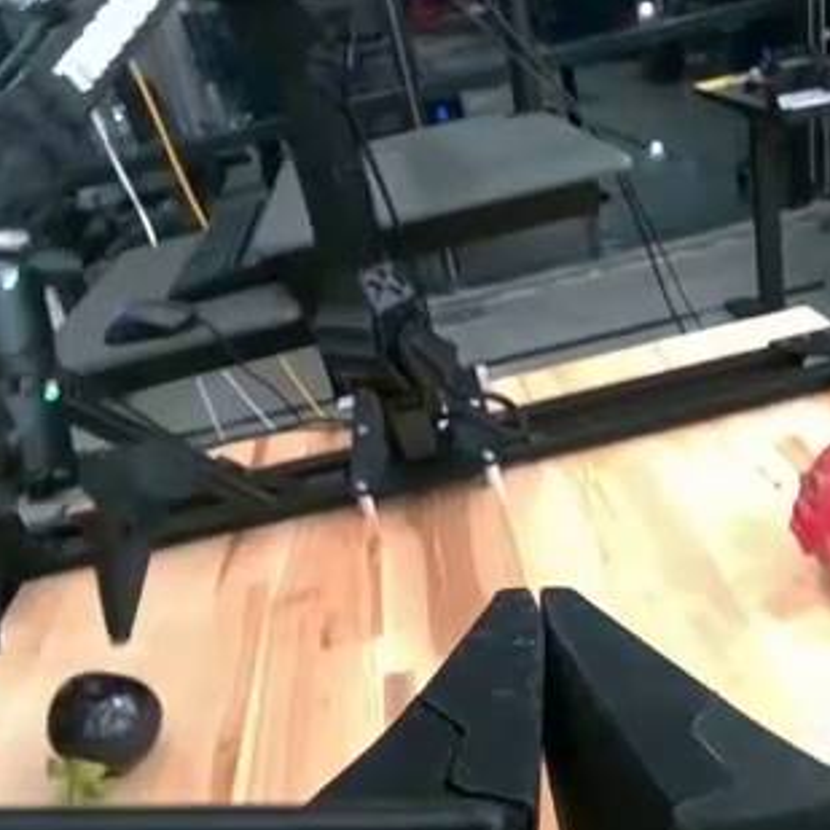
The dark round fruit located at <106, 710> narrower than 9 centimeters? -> Yes.
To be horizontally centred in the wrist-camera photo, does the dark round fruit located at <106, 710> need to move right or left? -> right
